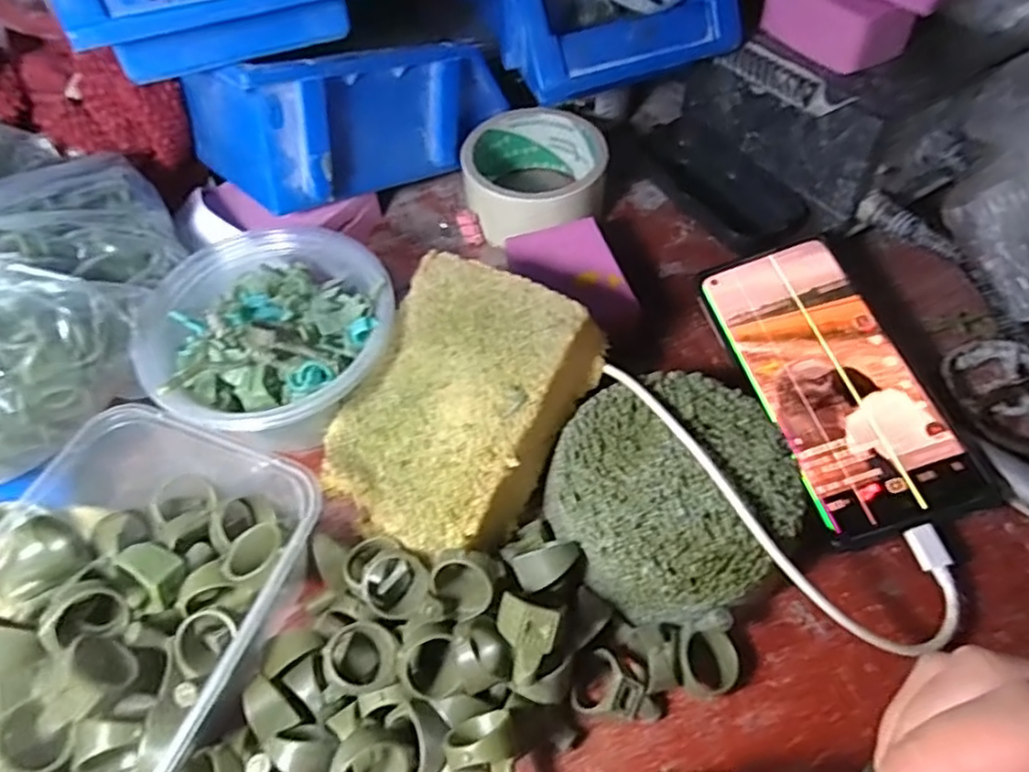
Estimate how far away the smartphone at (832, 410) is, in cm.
32.5
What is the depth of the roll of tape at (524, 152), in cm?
40.9
